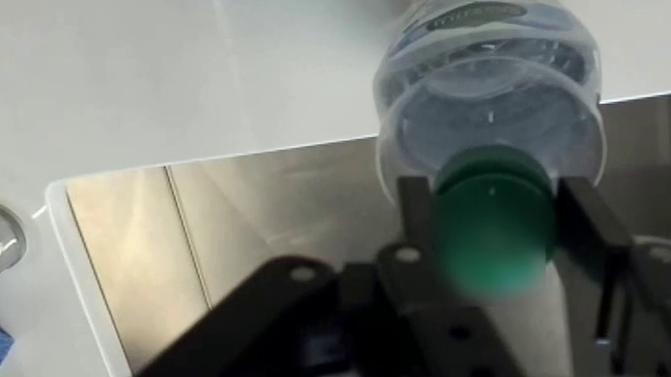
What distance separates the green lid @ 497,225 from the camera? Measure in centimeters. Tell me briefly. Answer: The camera sees the green lid @ 497,225 at a depth of 16.0 centimeters.
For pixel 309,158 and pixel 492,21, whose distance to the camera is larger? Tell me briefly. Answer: Of the two, pixel 309,158 and pixel 492,21, the farther is pixel 309,158.
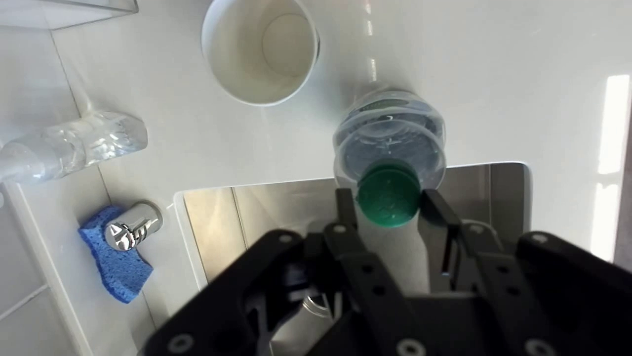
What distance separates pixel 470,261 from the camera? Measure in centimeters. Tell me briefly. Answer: The camera sees pixel 470,261 at a depth of 10.3 centimeters.
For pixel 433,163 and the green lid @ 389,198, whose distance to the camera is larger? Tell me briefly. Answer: Of the two, pixel 433,163 and the green lid @ 389,198, the farther is pixel 433,163.
